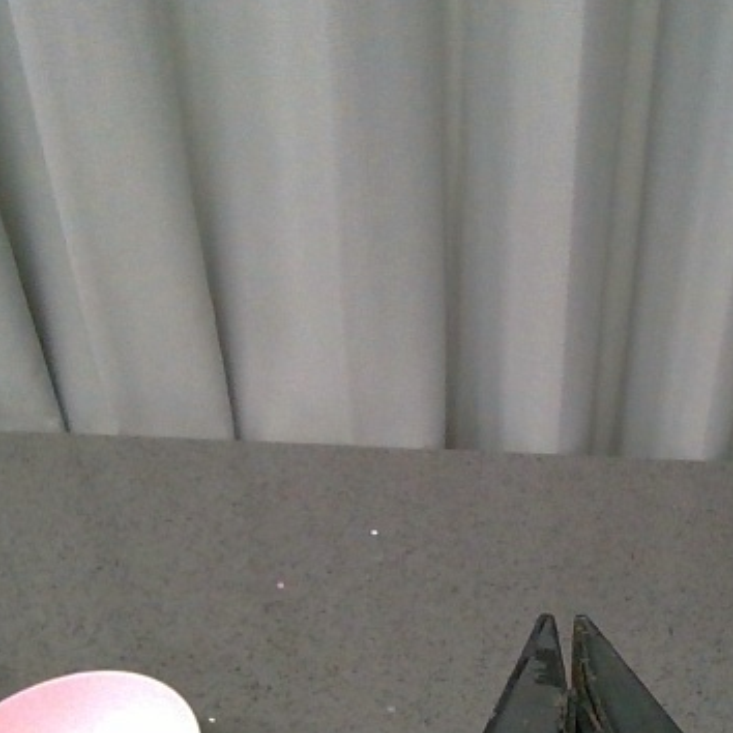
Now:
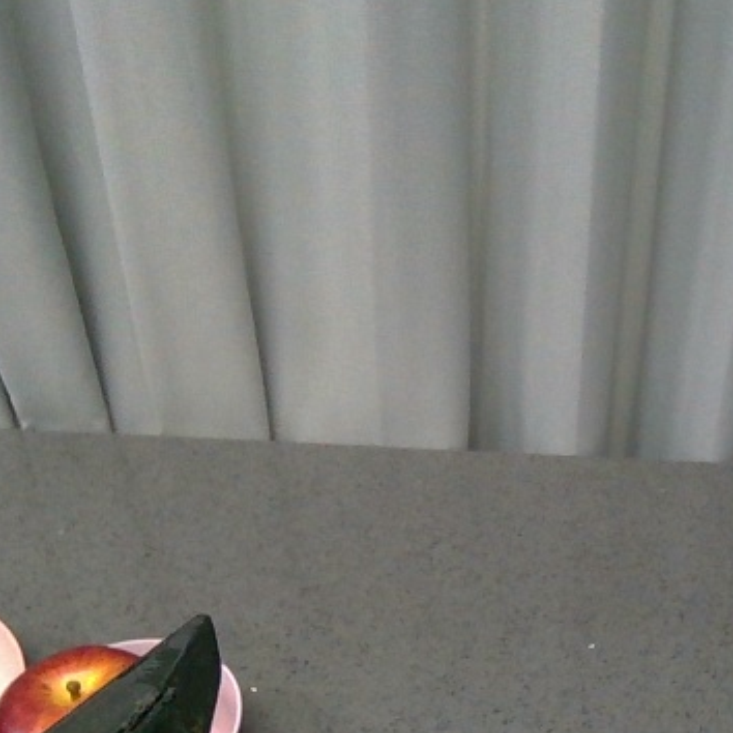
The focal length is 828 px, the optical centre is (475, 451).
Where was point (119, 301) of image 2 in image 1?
[68, 293]
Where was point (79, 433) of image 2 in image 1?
[30, 433]
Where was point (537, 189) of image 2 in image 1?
[515, 172]
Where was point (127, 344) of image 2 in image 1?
[78, 339]
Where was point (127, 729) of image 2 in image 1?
on the gripper
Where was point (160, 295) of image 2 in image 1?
[111, 286]
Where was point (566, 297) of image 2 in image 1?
[547, 287]
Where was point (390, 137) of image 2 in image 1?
[356, 116]
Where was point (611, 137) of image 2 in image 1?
[595, 116]
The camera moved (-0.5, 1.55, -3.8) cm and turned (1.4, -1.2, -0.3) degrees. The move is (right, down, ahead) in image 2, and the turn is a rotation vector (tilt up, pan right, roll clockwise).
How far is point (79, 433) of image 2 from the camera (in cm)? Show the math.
Match in image 1: (30, 433)
Lens distortion: small
Without the rotation = (30, 433) rotated by (-1.4, 1.2, 0.3) degrees = (52, 451)
Disparity in x = 52 − 79 = -27 px
Pixels from centre = 52 − 475 = -423 px
Depth = (focal length × move right − pixels from centre × move ahead) ÷ disparity = (828 × (-0.5) − (-423) × (-3.8)) ÷ (-27) = (-414 − 1607.4) ÷ (-27) = -2021.4 ÷ (-27) = 74.9 cm
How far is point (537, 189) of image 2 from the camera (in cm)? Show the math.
Match in image 1: (515, 172)
Lens distortion: small
Without the rotation = (515, 172) rotated by (-1.4, 1.2, 0.3) degrees = (533, 194)
Disparity in y = 194 − 189 = 5 px, too small to triangulate
Depth ≈ 62.0 cm
